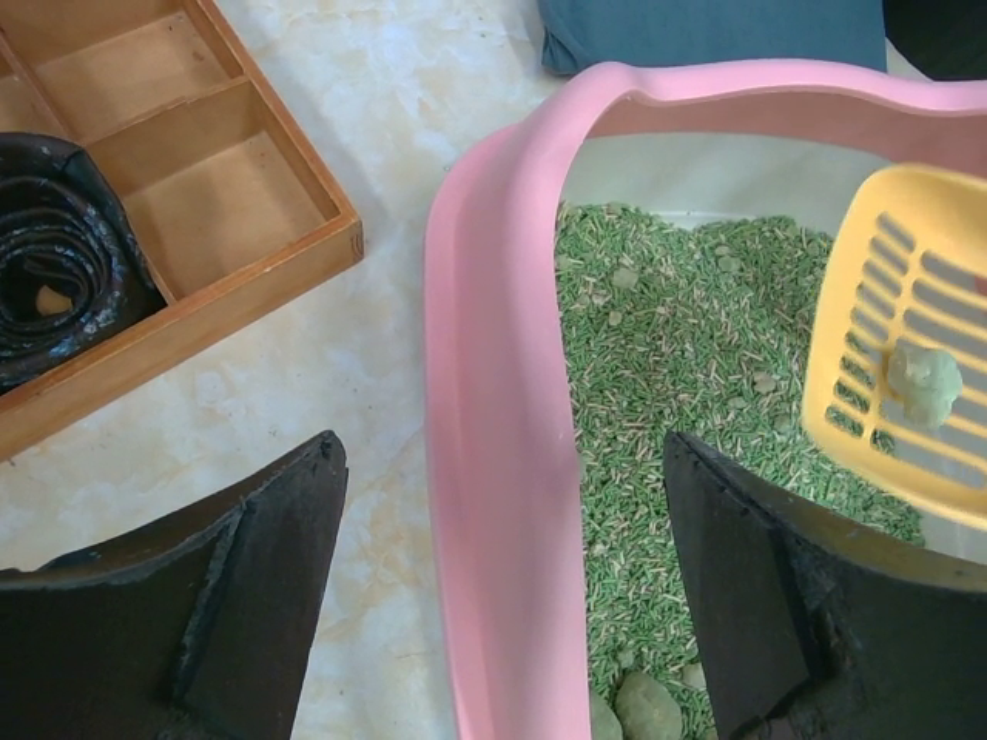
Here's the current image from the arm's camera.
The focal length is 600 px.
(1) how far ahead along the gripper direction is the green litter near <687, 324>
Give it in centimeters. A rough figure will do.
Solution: About 14 cm.
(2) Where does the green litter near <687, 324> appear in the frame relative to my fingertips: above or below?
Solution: The green litter near <687, 324> appears above the fingertips in the frame.
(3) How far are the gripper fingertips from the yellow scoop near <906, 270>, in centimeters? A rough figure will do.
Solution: approx 15 cm
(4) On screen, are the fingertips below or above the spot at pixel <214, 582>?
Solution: In the photo, the fingertips are above the spot at pixel <214, 582>.
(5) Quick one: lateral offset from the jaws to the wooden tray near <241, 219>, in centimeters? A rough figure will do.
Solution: Just about 14 cm to the left.
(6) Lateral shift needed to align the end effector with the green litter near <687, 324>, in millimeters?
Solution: 94 mm to the right, more or less.
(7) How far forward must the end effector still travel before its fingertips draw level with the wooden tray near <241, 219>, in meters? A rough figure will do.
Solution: 0.18 m or so.
